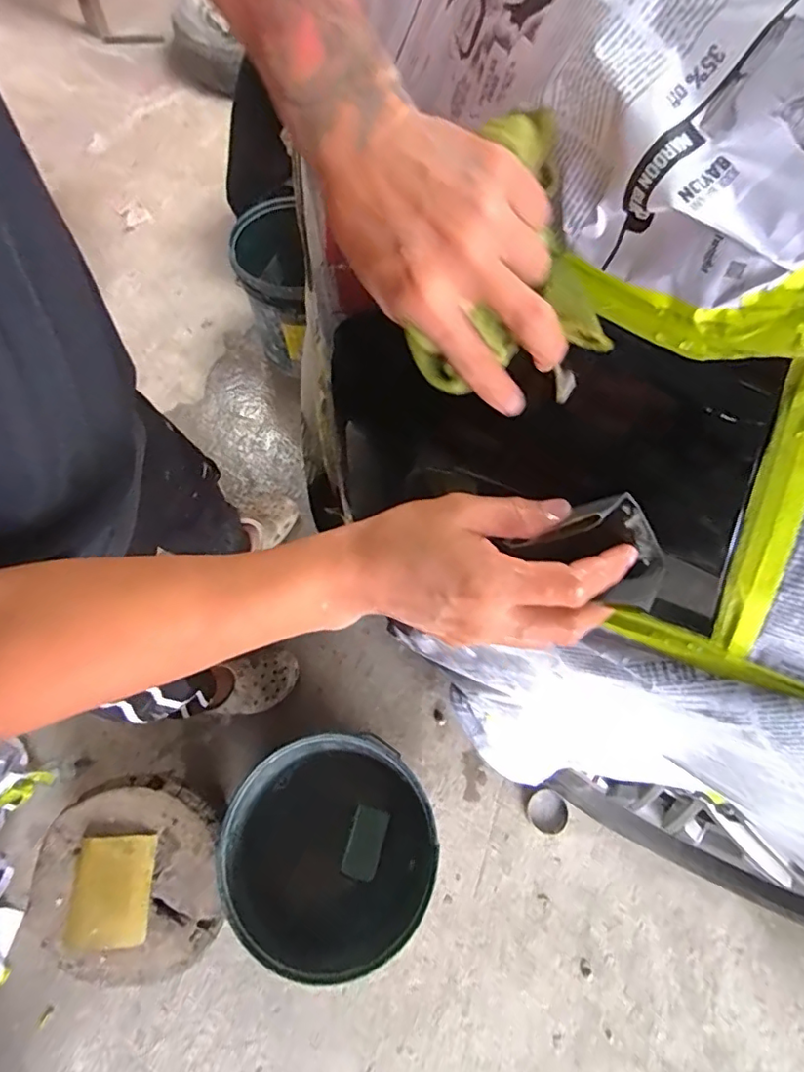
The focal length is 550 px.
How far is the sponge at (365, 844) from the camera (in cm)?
95.2
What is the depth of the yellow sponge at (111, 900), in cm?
81.1
